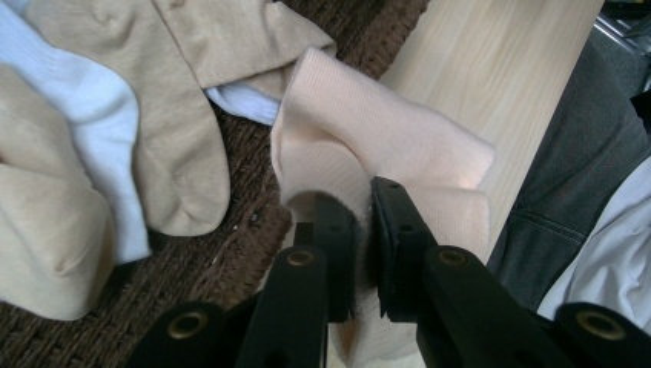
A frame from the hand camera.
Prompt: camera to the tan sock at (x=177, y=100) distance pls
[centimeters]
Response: 20.3 cm.

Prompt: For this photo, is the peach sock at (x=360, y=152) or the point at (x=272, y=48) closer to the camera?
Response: The peach sock at (x=360, y=152).

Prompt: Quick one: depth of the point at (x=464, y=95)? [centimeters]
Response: 26.7 cm.

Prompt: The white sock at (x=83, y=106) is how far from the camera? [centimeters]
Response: 18.7 cm.

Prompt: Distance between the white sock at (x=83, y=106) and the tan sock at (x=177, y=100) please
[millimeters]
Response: 50 mm.

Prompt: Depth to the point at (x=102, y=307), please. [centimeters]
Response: 20.2 cm.

